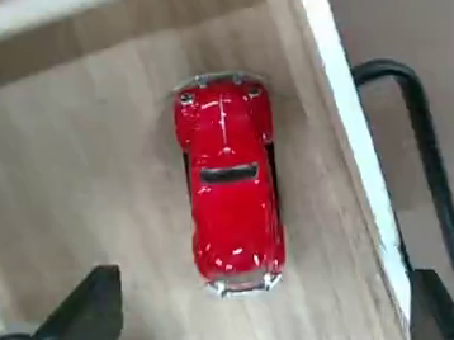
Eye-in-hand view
### Check the distance from my fingertips to the car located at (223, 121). A rough figure will do. Reply in plain English.
About 84 mm from the car.

